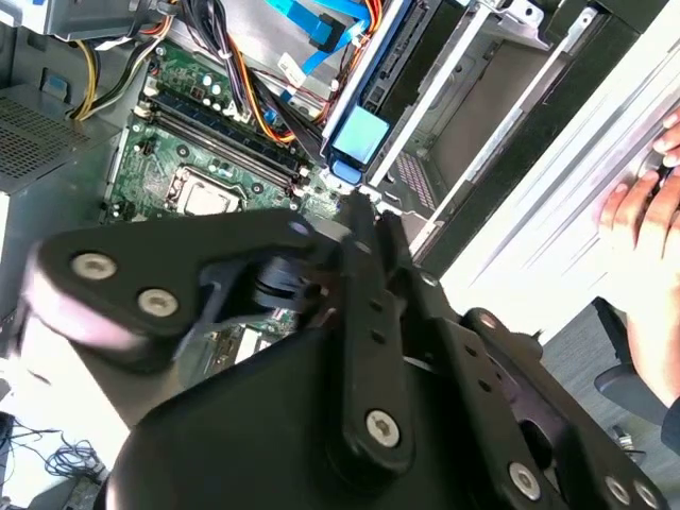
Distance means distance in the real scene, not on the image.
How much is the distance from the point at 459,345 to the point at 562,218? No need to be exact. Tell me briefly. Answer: About 0.39m, straight-line.
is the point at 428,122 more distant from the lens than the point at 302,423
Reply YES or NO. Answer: YES.
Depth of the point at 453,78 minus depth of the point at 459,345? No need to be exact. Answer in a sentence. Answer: It's 0.26m deeper.
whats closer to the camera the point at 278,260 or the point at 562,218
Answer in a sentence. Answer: The point at 278,260 is nearer the lens.
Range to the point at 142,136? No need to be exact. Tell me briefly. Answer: About 0.38m from the camera.
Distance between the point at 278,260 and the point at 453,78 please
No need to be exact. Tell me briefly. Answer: approx 0.31m
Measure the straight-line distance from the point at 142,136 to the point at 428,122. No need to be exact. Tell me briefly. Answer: Best guess: 0.26m.
